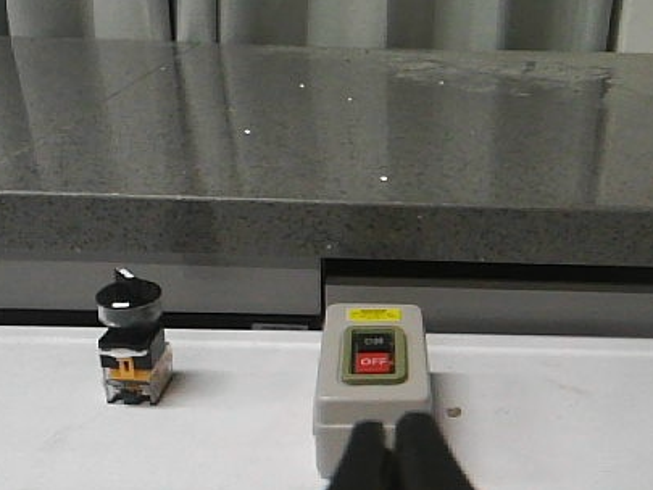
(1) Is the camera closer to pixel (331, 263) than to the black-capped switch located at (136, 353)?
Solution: no
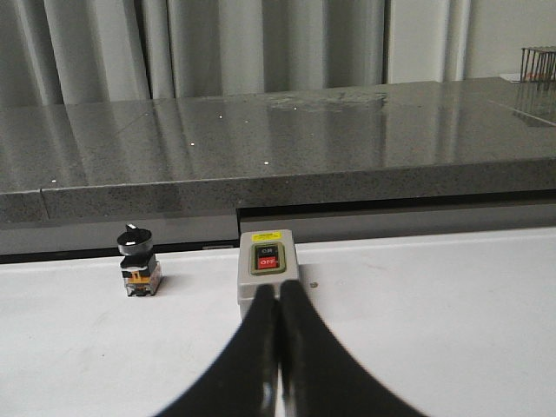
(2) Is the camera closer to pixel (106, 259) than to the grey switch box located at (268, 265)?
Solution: no
